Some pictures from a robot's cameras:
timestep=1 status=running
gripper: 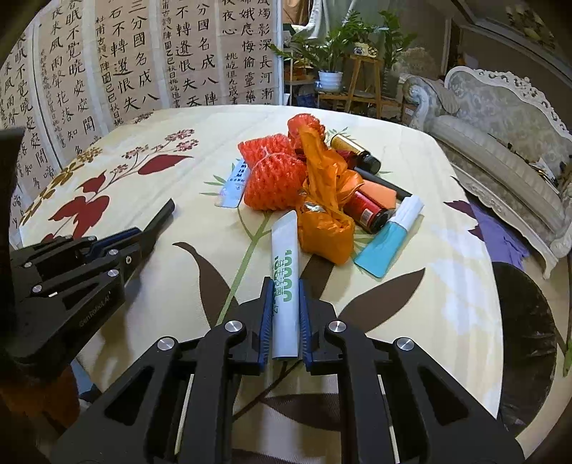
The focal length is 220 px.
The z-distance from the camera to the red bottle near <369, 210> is 15.9cm.
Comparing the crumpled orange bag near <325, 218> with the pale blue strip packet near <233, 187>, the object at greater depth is the pale blue strip packet.
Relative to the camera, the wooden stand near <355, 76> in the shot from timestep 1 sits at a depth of 103.1cm.
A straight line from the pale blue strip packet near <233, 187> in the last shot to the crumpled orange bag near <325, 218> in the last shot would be 10.8cm long.
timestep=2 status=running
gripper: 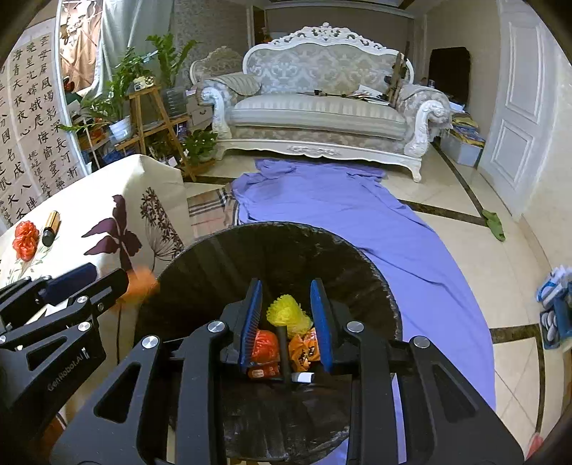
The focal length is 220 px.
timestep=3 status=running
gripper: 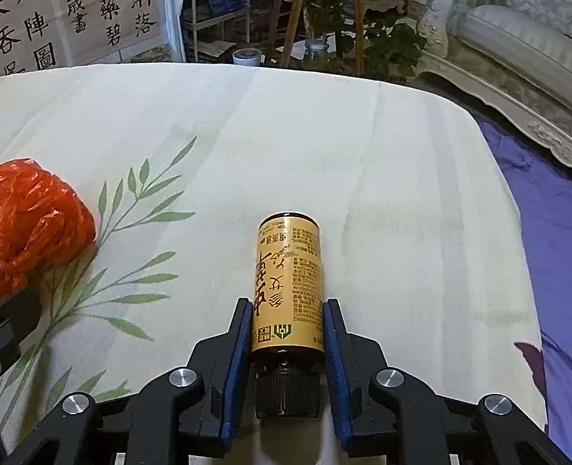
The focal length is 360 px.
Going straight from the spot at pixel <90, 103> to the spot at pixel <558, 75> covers 142.4cm.
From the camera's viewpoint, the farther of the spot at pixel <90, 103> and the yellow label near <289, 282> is the spot at pixel <90, 103>.
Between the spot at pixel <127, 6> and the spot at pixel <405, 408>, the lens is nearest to the spot at pixel <405, 408>.
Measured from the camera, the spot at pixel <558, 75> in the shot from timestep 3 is 92.3cm away.
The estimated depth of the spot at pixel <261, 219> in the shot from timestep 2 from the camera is 112.9cm.
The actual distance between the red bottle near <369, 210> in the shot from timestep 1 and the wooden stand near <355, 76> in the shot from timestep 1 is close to 130.0cm.
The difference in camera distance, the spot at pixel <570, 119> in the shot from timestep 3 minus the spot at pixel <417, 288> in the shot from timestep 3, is 85.8cm.
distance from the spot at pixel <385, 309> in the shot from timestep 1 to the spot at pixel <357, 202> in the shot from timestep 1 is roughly 8.4cm
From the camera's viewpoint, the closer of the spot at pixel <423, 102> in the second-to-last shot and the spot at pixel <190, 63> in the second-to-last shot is the spot at pixel <423, 102> in the second-to-last shot.
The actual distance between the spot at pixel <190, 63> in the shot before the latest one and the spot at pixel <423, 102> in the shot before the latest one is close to 303.5cm.
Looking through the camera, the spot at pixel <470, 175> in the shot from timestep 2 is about 158.0cm away.
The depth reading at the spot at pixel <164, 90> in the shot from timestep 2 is 103.9cm.
